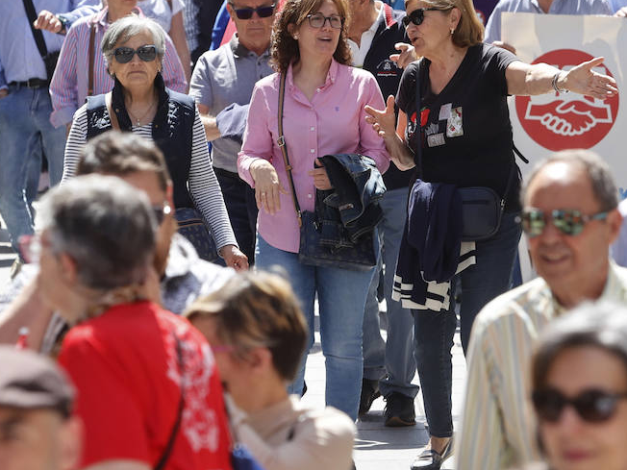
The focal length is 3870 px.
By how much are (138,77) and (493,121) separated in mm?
1515

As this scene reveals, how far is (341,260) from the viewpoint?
14981mm

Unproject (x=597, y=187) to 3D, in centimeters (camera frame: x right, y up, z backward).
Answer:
(65, 11, -889)

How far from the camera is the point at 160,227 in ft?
31.5

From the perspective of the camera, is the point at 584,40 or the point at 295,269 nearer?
the point at 295,269

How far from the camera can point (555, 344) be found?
22.2ft

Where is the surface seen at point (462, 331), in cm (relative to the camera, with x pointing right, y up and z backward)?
(58, -38, -1518)

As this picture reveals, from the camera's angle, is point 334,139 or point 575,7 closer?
point 334,139

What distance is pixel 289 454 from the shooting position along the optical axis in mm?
9143

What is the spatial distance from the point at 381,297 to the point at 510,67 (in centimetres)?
534

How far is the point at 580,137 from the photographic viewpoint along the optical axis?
18.1m

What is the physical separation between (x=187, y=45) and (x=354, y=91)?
5276 millimetres

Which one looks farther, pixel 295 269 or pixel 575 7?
pixel 575 7

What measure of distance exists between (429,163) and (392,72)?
10.0 ft

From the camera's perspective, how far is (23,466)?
21.3 feet

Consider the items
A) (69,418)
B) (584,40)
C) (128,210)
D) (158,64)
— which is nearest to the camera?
(69,418)

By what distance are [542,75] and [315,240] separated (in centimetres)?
140

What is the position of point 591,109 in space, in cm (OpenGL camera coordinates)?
(130, 59, -1808)

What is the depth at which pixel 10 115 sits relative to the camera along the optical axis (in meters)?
21.1

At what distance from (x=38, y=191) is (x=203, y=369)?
47.9ft

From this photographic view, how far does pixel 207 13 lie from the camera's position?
875 inches

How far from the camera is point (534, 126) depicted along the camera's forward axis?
18.3m

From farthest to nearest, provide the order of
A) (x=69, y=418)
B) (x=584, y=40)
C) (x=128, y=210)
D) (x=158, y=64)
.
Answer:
(x=584, y=40)
(x=158, y=64)
(x=128, y=210)
(x=69, y=418)
